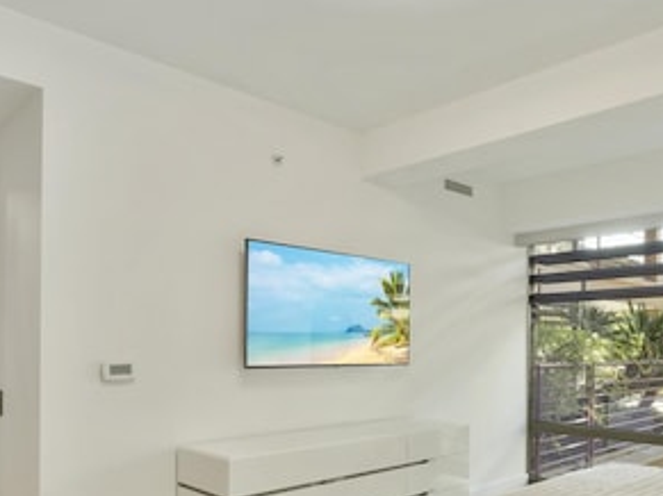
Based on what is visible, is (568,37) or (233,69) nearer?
(568,37)

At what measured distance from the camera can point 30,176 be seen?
3145 millimetres

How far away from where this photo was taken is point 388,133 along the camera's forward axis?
3877 millimetres

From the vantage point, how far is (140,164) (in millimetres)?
3242

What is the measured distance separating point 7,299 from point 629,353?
3.83 m

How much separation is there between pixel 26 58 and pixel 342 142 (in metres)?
1.62

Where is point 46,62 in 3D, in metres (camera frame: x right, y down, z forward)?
(-1.15, -0.75, 3.08)

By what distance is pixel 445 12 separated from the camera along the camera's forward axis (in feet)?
8.57

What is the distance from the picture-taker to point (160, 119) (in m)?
3.32

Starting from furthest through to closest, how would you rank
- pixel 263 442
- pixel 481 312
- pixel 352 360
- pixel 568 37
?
pixel 481 312, pixel 352 360, pixel 263 442, pixel 568 37

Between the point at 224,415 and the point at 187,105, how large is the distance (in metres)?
1.58

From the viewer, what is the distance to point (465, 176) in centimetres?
453

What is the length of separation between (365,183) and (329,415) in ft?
4.91

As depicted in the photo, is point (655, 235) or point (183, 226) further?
point (655, 235)

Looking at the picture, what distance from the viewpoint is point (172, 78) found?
11.1ft

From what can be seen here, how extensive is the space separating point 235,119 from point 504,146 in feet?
4.71

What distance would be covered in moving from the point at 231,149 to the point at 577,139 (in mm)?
1917

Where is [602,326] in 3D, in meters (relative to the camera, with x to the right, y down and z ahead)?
(2.10, 0.60, 4.34)

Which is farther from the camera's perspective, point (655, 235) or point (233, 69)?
point (655, 235)

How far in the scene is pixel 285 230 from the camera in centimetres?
365

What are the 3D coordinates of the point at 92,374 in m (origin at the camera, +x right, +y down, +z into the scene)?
(-1.03, 0.60, 2.98)

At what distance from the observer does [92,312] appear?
119 inches

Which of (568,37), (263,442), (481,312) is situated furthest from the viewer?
(481,312)
